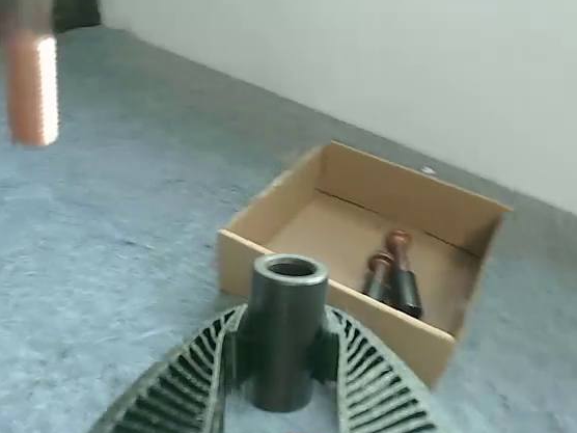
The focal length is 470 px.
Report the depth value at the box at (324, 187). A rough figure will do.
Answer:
Around 42 cm.
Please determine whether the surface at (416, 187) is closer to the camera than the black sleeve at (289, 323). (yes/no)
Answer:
No
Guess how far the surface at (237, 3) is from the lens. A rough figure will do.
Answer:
About 57 cm from the camera.
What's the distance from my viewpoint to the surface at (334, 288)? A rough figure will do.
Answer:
It's roughly 26 cm from the lens.
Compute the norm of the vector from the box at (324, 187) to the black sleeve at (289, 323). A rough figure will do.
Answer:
About 32 cm, straight-line.
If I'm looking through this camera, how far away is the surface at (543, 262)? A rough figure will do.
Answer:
That's 37 cm.
